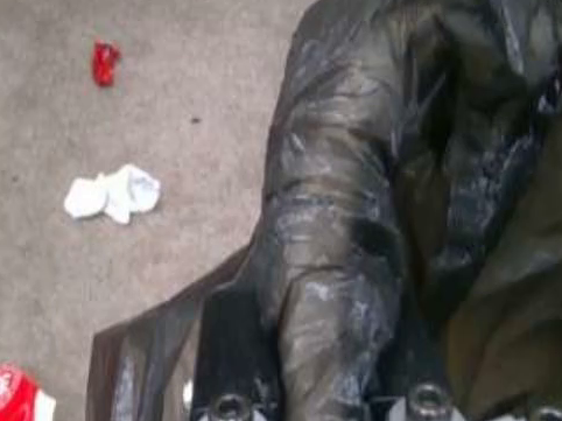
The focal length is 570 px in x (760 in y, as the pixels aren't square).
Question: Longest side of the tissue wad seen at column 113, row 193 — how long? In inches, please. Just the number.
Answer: 4.6

